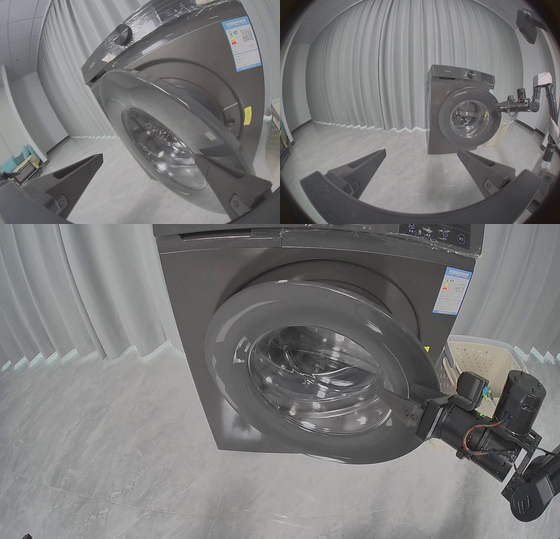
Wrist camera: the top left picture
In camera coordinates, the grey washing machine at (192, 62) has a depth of 7.5 inches.
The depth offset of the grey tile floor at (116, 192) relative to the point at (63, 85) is -37.2 inches.
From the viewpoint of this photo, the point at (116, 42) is 9.4 inches away.
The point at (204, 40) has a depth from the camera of 5.9 inches.
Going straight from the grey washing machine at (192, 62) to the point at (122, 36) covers 7.5 inches.
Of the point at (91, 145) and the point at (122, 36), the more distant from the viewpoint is the point at (91, 145).
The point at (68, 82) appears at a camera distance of 58.7 inches.
